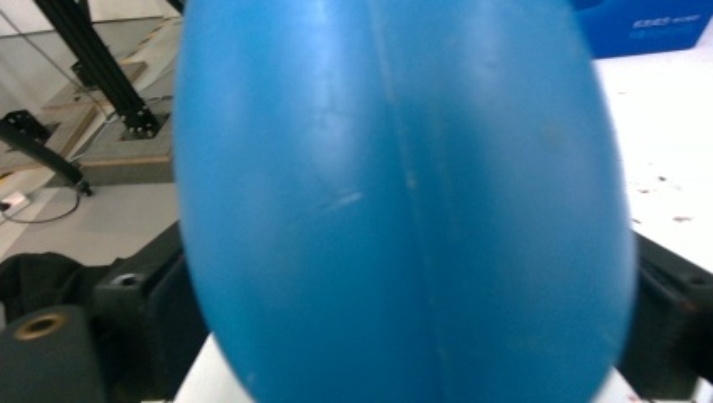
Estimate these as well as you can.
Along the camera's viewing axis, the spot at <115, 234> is 1.2 metres out.
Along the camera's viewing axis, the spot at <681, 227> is 0.2 metres out.
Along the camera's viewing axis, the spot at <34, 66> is 2.2 metres out.
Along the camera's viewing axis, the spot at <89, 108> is 1.8 metres out.
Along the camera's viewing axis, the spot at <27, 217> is 1.3 metres out.
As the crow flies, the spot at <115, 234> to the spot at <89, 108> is 0.9 metres.
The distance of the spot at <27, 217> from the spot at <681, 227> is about 1.8 metres.
